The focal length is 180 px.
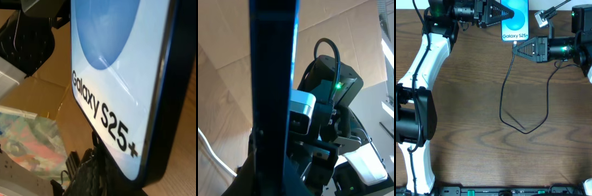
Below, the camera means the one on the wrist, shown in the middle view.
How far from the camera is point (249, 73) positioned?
88.3 centimetres

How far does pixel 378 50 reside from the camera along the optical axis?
89.1cm

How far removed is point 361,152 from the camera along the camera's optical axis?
1.121 feet

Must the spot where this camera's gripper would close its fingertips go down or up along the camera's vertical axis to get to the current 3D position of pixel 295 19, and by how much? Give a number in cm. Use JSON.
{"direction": "up", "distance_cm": 5.3}

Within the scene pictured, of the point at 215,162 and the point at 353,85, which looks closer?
the point at 353,85

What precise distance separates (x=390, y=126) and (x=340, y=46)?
396.0 cm

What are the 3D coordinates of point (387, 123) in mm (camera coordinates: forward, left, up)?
(4187, -1975, -554)

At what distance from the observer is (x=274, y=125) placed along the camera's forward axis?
57 millimetres

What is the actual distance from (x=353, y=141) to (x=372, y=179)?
0.175m

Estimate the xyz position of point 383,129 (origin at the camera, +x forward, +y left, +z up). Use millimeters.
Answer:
(4252, -1916, -698)

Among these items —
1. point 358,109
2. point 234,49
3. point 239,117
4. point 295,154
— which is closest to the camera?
point 295,154

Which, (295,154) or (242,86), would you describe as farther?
(242,86)

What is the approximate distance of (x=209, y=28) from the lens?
75.1 centimetres

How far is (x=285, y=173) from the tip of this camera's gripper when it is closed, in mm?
28

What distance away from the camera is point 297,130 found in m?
0.181

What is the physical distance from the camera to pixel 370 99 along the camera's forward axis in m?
3.865

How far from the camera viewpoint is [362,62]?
0.912 meters

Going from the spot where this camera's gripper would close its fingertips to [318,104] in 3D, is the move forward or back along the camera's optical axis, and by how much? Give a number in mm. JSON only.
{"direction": "forward", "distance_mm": 124}

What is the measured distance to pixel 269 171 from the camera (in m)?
0.065

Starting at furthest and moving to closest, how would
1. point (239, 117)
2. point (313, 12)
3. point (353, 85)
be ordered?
1. point (239, 117)
2. point (313, 12)
3. point (353, 85)

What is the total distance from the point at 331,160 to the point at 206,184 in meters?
0.459

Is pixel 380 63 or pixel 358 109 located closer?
pixel 380 63

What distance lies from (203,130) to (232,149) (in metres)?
0.188

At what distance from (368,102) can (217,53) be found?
3.581 m

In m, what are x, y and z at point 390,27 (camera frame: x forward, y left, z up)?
(2.935, -1.425, 1.089)

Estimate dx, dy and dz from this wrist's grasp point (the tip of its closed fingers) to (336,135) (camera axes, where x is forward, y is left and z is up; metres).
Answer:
(0.175, -0.072, -0.020)

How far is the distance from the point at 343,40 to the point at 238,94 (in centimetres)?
59.1
